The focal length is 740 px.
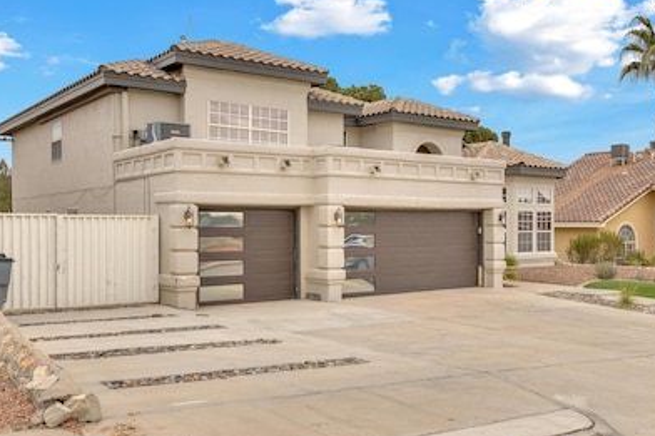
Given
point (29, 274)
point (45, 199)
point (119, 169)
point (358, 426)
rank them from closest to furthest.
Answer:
point (358, 426) → point (29, 274) → point (119, 169) → point (45, 199)

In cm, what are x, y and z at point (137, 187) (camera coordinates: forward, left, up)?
(1907, 474, 75)

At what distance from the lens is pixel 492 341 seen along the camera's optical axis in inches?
505

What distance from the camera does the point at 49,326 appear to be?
13.9 metres

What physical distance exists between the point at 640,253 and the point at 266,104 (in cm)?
2058

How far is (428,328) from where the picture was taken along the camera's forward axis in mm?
14384

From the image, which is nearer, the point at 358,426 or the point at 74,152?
the point at 358,426

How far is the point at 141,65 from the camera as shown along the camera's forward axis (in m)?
21.2

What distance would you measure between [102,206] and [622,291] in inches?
571

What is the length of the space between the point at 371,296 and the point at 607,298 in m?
6.40

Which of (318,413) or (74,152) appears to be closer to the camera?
(318,413)

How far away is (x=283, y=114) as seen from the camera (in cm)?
2218

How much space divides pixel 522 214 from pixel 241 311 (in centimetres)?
1544

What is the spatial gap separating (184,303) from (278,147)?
4421mm

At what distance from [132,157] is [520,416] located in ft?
46.1

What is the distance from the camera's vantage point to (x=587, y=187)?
4067 centimetres

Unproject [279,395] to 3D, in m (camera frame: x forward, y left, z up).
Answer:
(8.51, 0.54, -2.03)

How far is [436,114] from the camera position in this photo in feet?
84.9

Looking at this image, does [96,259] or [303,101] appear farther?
[303,101]

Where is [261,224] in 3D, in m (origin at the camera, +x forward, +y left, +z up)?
(18.74, 1.63, -0.17)

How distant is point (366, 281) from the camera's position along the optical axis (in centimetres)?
2007

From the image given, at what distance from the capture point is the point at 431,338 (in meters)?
13.1

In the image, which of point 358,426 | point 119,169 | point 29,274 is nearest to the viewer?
point 358,426
